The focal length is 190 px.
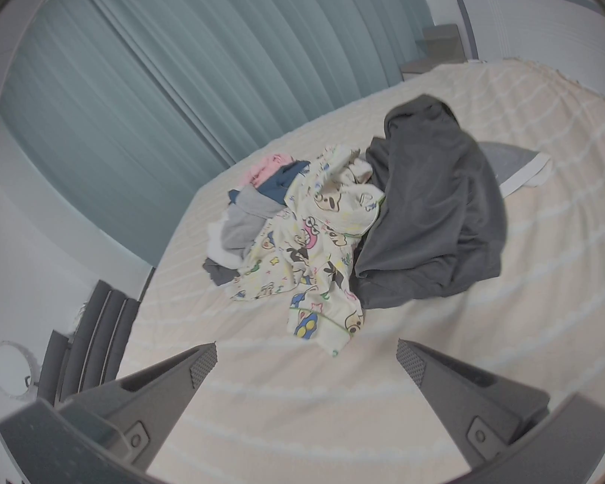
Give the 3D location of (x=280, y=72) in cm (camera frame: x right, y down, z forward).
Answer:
(-13.2, -103.1, 94.5)

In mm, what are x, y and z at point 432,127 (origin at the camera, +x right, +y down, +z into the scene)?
(179, -160, 214)

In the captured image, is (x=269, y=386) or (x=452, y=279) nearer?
(x=452, y=279)

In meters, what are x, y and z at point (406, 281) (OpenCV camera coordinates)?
(0.123, 0.046, 0.210)

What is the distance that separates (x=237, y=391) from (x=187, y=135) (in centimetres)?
148.9

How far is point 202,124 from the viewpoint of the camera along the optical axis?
106.6 centimetres

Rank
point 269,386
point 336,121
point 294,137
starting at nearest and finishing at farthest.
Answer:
point 269,386
point 336,121
point 294,137

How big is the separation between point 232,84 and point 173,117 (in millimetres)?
459

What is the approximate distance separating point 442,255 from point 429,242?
22 millimetres

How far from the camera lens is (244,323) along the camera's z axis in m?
0.341

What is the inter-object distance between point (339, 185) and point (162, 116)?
146.3cm

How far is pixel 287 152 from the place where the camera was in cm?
79.5

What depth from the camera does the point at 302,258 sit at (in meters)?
0.302

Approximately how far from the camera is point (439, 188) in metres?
0.181

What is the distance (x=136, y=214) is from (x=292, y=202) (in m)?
1.945

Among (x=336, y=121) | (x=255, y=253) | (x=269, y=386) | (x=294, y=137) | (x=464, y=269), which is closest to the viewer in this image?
(x=464, y=269)

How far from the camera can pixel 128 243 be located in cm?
165.7

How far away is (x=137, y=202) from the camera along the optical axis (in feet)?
4.621

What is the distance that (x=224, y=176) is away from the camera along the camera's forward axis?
109.2 centimetres

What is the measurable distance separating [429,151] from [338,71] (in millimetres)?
1228

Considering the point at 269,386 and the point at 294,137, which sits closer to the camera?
the point at 269,386

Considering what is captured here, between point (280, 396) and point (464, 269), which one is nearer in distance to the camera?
point (464, 269)

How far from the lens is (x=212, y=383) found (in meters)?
0.284
